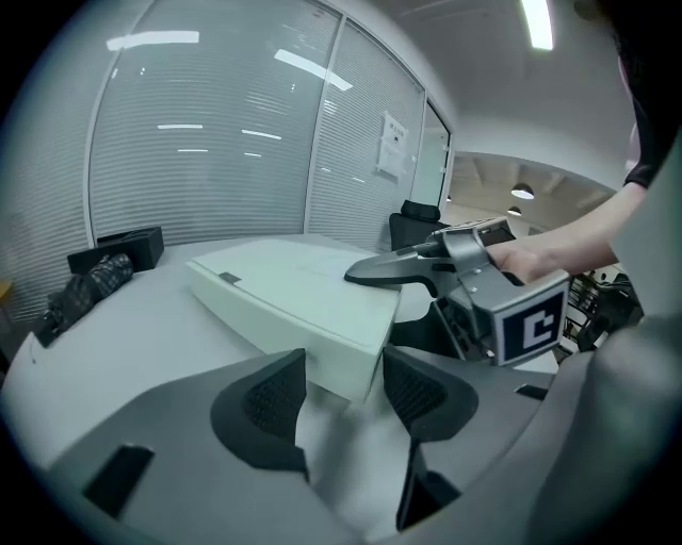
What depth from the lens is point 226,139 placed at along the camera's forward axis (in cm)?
46.8

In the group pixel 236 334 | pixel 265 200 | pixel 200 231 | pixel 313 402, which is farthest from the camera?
pixel 265 200

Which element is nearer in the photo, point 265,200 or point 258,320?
point 258,320

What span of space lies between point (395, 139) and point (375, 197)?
0.526 m

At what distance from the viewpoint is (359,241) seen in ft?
3.925

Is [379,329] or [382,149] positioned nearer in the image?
[379,329]

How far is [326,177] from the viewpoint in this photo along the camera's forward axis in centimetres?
83.4

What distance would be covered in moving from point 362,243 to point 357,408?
3.855 ft

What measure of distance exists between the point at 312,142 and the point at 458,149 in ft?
7.630

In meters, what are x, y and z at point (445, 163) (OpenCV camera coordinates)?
(1.461, -1.551, 1.788)

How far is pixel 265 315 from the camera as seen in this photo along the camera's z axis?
10.6 centimetres

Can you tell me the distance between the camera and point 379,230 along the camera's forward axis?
1.306m

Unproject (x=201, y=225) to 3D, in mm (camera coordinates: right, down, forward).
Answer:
(-593, -204, 544)

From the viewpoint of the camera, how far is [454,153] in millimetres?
1751

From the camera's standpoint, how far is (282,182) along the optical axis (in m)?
0.700

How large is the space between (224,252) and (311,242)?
44.3 centimetres

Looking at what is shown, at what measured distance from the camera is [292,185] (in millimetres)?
736
